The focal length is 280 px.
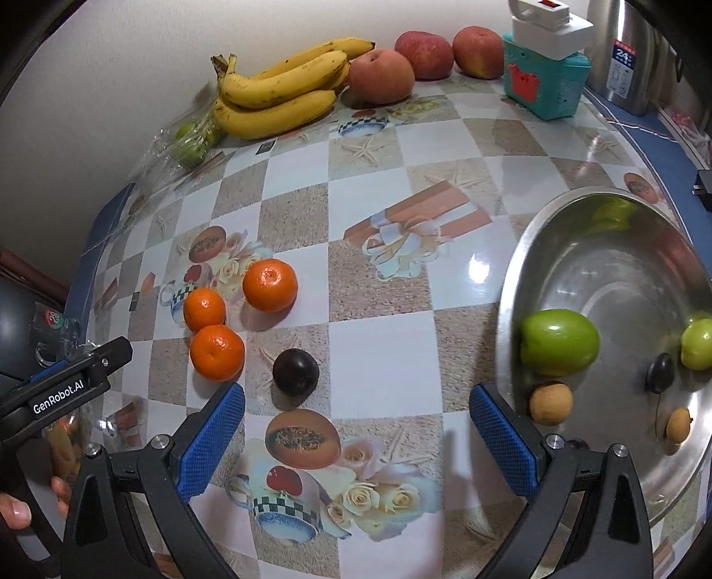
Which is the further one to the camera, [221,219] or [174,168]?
[174,168]

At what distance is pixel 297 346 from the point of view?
0.176 m

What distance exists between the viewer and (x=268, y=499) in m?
0.137

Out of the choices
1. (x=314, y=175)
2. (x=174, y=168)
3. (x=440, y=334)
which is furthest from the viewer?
(x=174, y=168)

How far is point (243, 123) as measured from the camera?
0.882ft

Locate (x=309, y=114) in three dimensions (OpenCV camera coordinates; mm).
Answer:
(-51, -196, 258)

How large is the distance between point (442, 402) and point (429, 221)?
0.120 meters

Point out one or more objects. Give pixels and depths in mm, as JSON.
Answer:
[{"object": "steel bowl", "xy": [504, 312], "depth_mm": 118}, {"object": "counter", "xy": [379, 357], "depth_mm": 159}, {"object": "dark plum", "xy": [295, 371], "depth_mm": 148}]

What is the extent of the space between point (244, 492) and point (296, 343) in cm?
11.9

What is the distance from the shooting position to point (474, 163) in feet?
0.628

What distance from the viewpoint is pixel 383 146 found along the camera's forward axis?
0.732ft

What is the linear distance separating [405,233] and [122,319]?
346 mm

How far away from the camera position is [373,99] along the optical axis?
0.242 meters

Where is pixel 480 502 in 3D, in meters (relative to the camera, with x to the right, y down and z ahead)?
(0.072, 0.119, 0.108)

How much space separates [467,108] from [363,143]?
119 mm

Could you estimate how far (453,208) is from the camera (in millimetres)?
182

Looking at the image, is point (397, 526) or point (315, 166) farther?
point (315, 166)

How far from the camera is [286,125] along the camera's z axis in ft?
0.869
